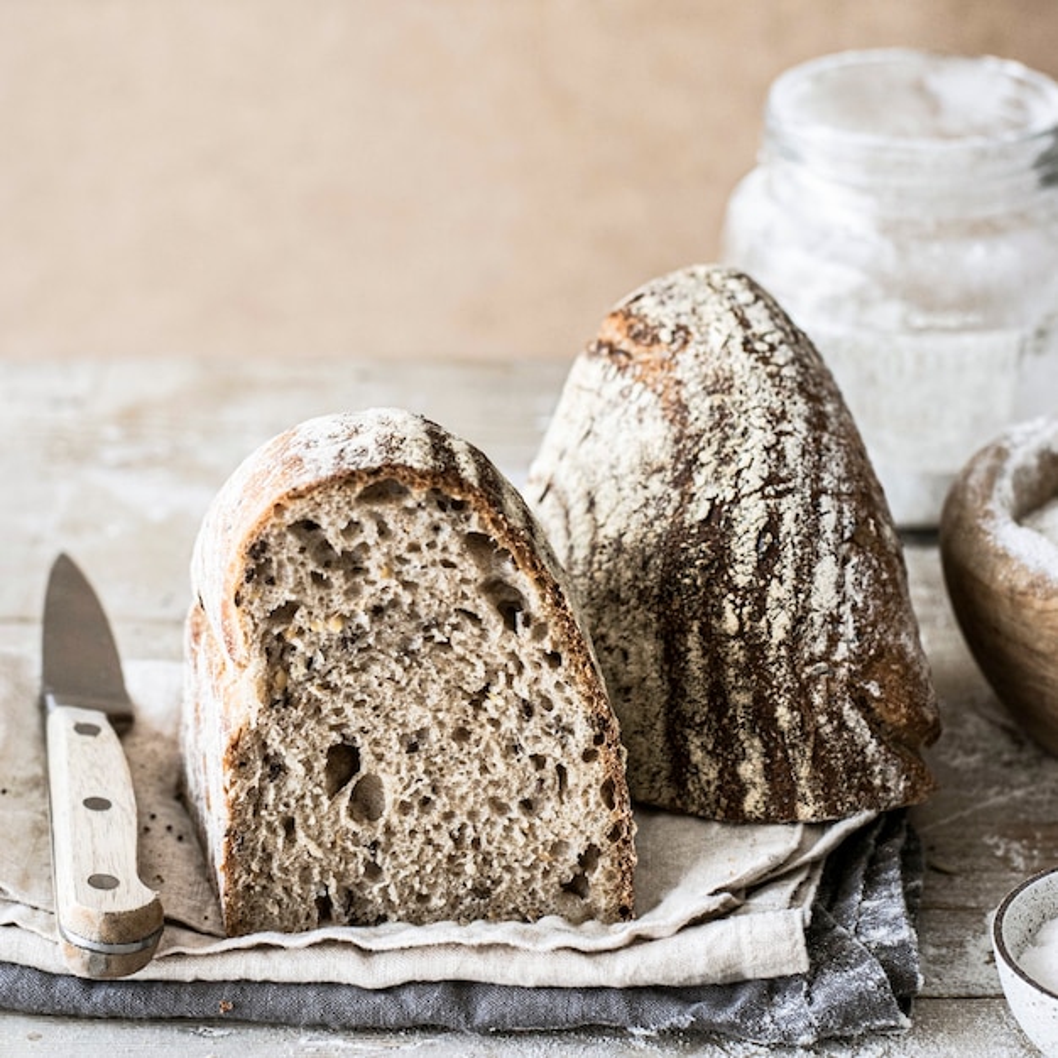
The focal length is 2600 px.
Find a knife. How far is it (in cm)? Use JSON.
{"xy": [92, 788], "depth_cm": 77.3}
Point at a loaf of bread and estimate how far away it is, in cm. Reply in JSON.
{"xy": [736, 560], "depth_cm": 79.1}
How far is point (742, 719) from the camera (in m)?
0.796
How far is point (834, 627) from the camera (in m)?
0.791
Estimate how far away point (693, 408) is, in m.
0.812
